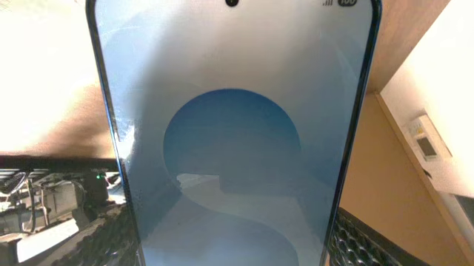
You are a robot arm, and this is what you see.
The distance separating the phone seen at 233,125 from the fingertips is 42 mm.
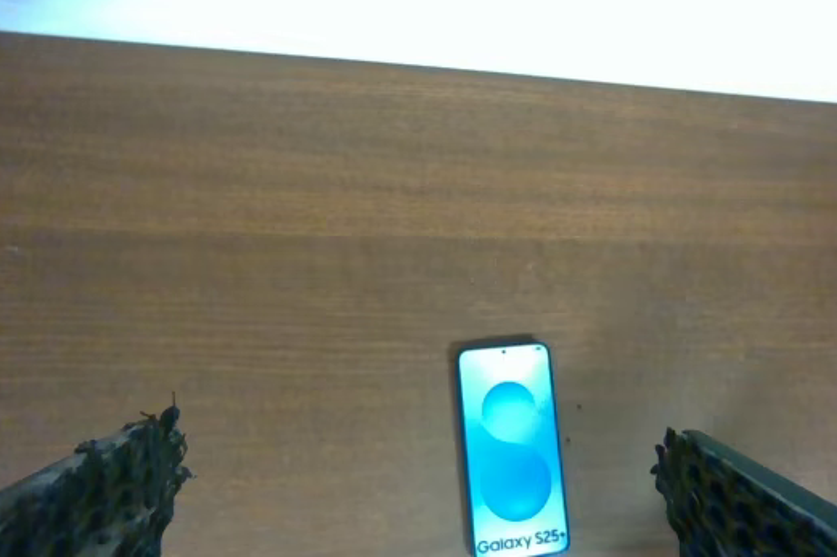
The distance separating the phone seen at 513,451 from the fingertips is 325 mm.
